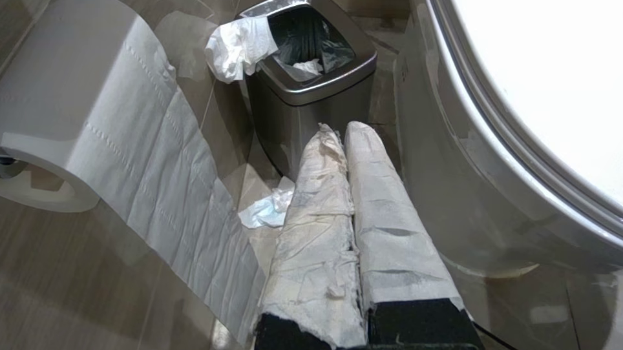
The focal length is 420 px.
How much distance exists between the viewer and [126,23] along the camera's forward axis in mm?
218

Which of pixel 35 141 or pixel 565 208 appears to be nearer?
pixel 35 141

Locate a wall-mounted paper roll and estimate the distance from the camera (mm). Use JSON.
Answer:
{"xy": [76, 86], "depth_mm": 190}

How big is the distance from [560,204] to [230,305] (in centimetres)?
33.3

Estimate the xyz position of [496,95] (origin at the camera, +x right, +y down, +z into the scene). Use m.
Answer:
(0.177, -0.077, 0.405)

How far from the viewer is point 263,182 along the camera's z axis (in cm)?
90.4

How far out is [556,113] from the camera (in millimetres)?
401

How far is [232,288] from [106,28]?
30.4 centimetres

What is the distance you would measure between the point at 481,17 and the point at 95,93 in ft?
1.348

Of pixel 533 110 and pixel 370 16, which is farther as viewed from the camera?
pixel 370 16

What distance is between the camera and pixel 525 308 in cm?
69.3

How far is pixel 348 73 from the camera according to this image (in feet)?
2.068

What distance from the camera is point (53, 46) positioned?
0.195 metres

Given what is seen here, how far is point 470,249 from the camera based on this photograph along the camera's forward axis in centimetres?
64.0

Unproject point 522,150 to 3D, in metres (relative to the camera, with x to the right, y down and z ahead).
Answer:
(0.192, -0.022, 0.385)

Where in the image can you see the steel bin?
[308,63]

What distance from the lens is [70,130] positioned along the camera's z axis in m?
0.182

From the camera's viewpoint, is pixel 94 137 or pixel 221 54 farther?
pixel 221 54

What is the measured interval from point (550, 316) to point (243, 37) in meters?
0.663
